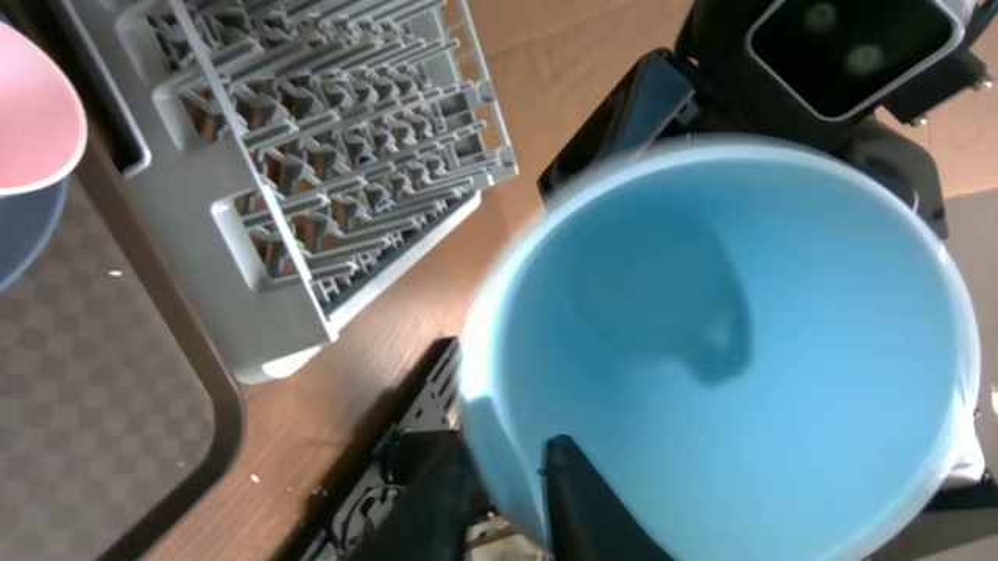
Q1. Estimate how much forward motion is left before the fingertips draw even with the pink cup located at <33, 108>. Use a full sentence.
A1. The axial distance from the jaws to the pink cup located at <33, 108> is 0.154 meters.

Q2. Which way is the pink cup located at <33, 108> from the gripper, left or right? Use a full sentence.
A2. In the photo, the pink cup located at <33, 108> is found to the left of the gripper.

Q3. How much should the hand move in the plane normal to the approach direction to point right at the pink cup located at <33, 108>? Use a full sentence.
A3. The sideways and vertical offset from the gripper's axis to the pink cup located at <33, 108> is 0.200 meters to the left and 0.044 meters up.

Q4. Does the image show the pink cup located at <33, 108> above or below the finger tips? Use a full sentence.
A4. The pink cup located at <33, 108> appears above the finger tips in the image.

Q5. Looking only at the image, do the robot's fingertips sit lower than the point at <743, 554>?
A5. No.

